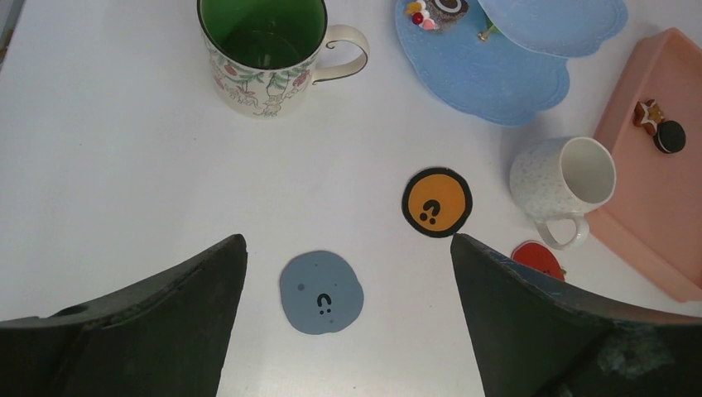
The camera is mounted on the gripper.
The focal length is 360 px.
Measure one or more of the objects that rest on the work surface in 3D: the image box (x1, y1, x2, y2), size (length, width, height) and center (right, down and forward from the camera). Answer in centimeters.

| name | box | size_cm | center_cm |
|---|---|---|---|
| white mug | [509, 137, 617, 250] | [11.4, 9.0, 8.5] | [24.1, -1.1, 41.1] |

